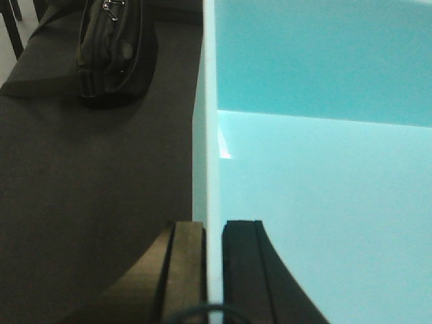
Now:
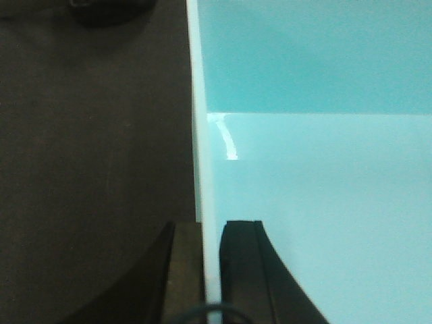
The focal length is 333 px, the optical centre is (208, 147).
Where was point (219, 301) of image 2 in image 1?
moved
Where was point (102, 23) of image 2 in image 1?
[106, 104]
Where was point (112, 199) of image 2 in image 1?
[107, 258]
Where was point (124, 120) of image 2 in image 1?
[120, 187]
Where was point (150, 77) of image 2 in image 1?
[144, 151]
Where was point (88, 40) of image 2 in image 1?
[92, 117]
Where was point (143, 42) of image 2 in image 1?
[139, 120]
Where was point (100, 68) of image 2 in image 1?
[102, 142]
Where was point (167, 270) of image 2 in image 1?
on the gripper
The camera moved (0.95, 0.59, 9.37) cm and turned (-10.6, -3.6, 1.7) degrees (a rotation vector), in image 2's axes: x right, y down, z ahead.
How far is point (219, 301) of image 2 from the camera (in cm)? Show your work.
In image 1: it moved, so can't triangulate
Depth ≈ 7.9 cm
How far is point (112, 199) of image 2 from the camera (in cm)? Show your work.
In image 1: (107, 258)
Lens distortion: small
Without the rotation = (107, 258) rotated by (10.6, 3.6, -1.7) degrees = (136, 194)
Parallax in x = 136 - 112 = 24 px
Pixels from centre = 136 - 208 = -72 px
Depth = (focal length * move right - pixels from centre * move ahead) / parallax = (333 * 0.95 - (-72) * 9.37) / 24 = (316.35 - (-674.64)) / 24 = 990.99 / 24 = 41.3 cm
